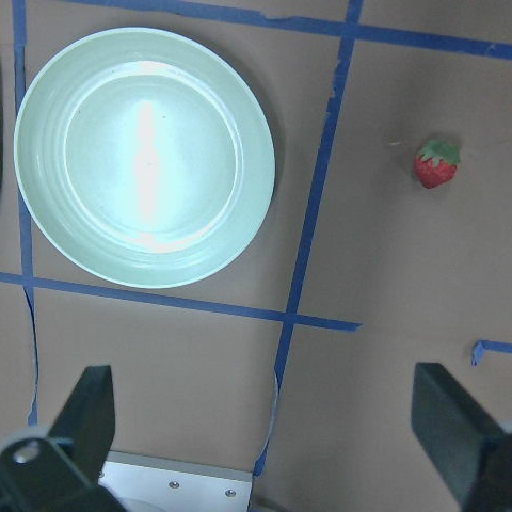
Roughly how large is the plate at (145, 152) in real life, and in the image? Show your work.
Physical size ≈ 19.5 cm
Edge pixels: (144, 28), (144, 287)
Size in pixels = 287 − 28 = 259 px
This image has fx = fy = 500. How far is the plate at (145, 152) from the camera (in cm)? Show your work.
Distance from the camera = focal length × physical size ÷ size in pixels = 500 × 19.5 ÷ 259 = 37.6 cm
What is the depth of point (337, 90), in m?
0.364
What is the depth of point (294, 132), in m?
0.378
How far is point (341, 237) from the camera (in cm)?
40.9
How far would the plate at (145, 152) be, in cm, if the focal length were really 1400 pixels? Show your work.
Distance from the camera = focal length × physical size ÷ size in pixels = 1400 × 19.5 ÷ 259 = 105.4 cm
